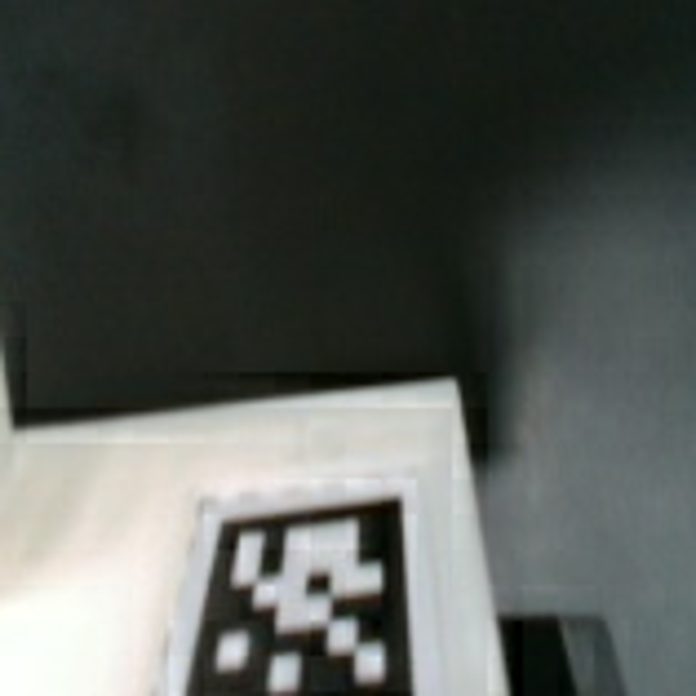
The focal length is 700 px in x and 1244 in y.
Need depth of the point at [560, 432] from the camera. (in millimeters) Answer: 95
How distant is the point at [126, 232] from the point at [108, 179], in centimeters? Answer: 0.4
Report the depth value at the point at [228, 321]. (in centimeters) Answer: 9.1
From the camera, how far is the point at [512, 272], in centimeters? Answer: 8.9
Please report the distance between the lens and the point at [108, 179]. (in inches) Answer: 3.4
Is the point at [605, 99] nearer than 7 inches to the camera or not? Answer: Yes
